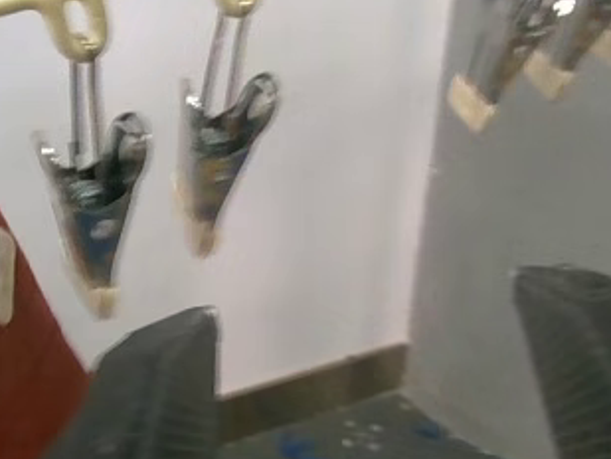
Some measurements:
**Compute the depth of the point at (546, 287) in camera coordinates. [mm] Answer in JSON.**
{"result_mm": 94}

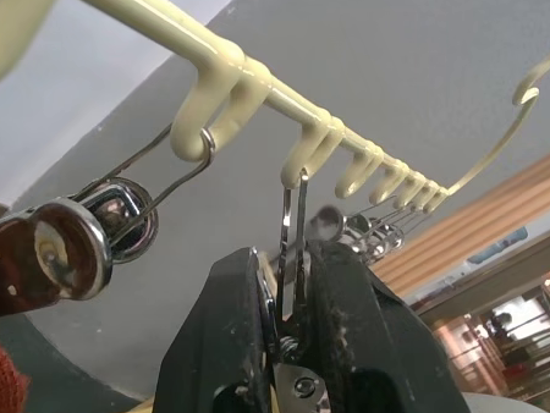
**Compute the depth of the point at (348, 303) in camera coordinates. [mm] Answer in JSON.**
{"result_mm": 74}

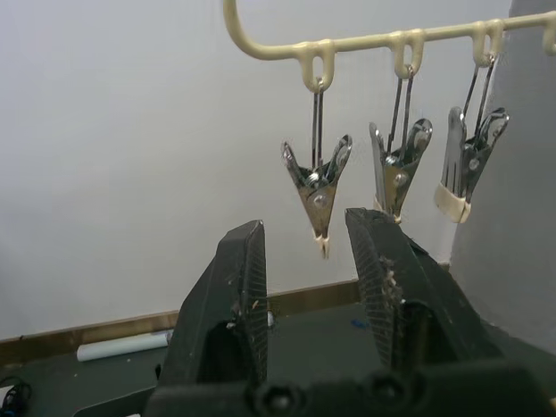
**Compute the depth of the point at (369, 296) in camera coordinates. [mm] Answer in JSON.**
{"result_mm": 78}

